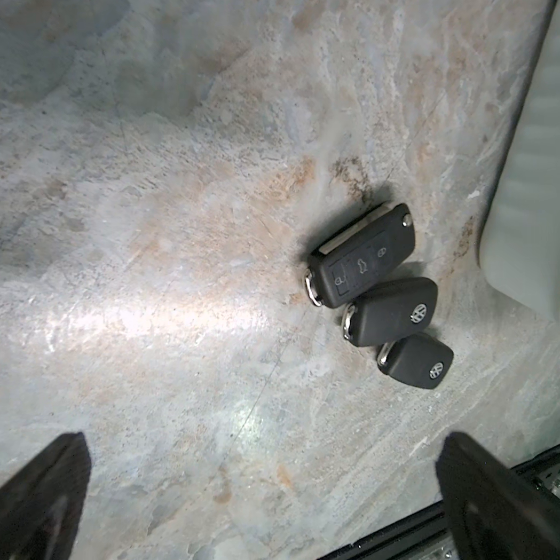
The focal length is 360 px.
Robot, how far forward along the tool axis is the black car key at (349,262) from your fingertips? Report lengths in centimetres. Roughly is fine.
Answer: Around 9 cm forward.
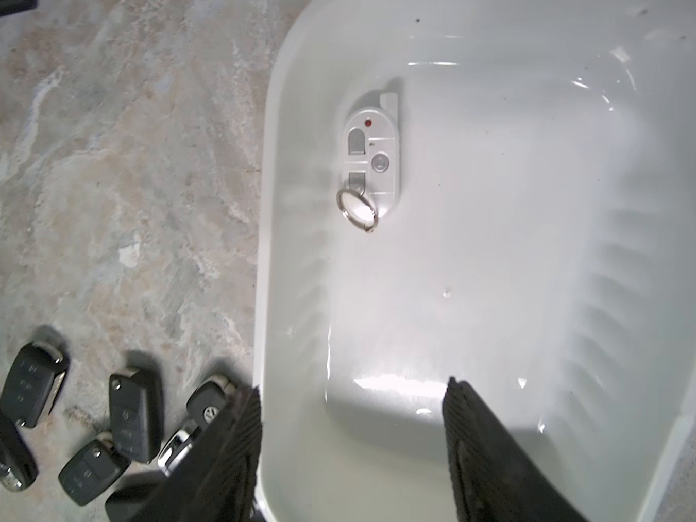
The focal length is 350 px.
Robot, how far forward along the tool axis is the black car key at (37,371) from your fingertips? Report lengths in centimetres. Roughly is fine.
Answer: Around 12 cm forward.
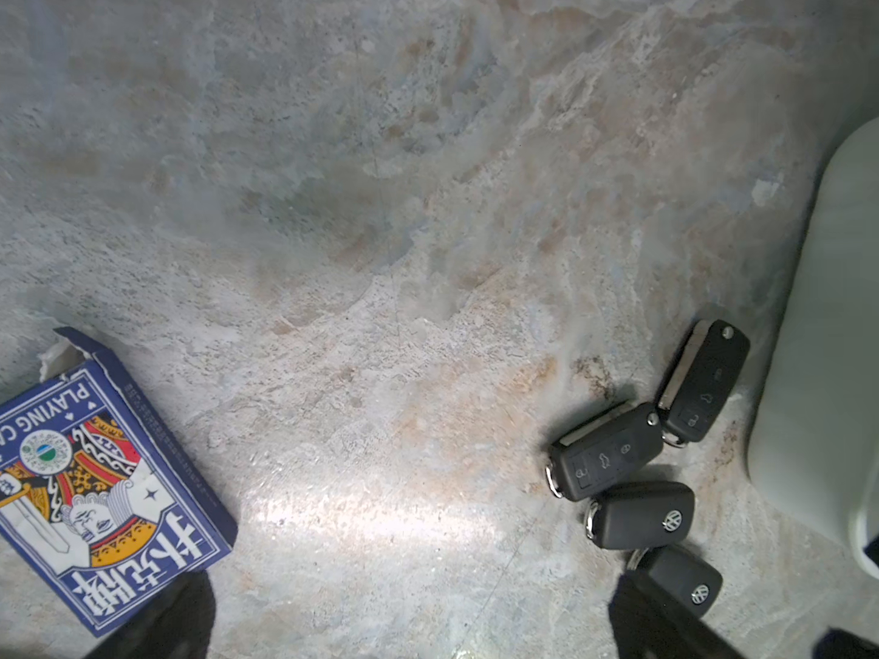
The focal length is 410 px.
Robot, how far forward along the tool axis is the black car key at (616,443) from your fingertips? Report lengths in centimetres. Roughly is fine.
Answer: Around 11 cm forward.
